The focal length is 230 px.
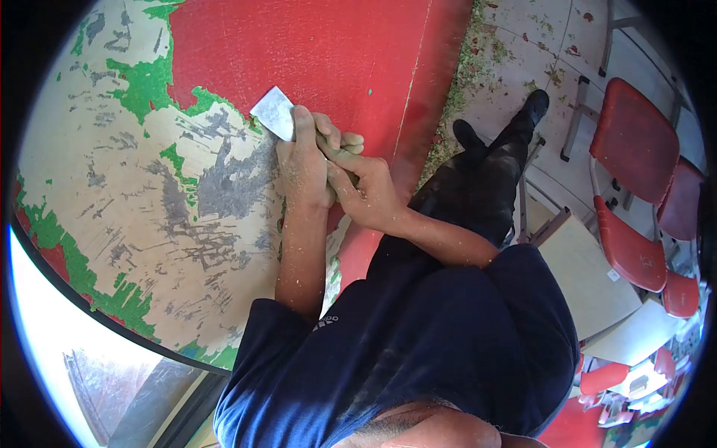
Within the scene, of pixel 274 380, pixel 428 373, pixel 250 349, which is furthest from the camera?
pixel 250 349

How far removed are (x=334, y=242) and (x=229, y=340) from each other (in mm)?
364

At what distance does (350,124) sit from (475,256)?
0.305 meters

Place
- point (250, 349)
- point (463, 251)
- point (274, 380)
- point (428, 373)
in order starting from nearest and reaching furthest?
point (428, 373) → point (274, 380) → point (250, 349) → point (463, 251)

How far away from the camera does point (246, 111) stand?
183mm

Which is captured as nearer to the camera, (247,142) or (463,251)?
(247,142)

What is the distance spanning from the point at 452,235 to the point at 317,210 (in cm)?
18.8

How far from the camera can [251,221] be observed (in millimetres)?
277

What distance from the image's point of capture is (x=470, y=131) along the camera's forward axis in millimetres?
1064

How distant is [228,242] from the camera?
0.828ft

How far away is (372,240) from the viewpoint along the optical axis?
984 mm

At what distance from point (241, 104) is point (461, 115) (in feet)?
3.931

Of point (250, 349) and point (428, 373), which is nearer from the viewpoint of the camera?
point (428, 373)

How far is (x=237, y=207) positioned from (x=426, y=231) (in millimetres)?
240

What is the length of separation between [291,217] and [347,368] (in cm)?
17.8

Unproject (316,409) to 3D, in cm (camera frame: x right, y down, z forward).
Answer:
(-4.7, 17.0, 17.0)

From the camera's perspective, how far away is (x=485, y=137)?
1030 millimetres

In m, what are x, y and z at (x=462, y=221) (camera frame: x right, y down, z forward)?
(0.217, -0.026, 0.479)

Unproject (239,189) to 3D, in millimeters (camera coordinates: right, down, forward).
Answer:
(-144, -50, 231)

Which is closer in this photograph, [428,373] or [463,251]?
[428,373]

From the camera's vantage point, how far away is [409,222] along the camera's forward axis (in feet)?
0.932

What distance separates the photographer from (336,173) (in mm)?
248

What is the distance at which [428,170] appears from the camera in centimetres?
137.8
